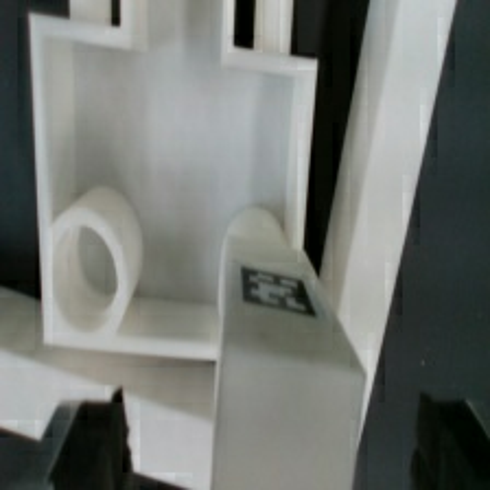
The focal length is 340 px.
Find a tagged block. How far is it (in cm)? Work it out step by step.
Location: (281, 351)
Endpoints: (222, 360), (362, 368)
Span in pixels = sqrt((362 - 222)^2 + (368 - 360)^2) = 140 px
Real span ≈ 2.9 cm
Depth = focal length * real span / span in pixels = 340 * 2.9 / 140 = 7.0 cm
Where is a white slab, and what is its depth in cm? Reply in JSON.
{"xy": [176, 154], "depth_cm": 15.6}
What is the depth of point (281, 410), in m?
0.073
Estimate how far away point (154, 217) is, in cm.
15.9
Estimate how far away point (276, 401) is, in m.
0.073
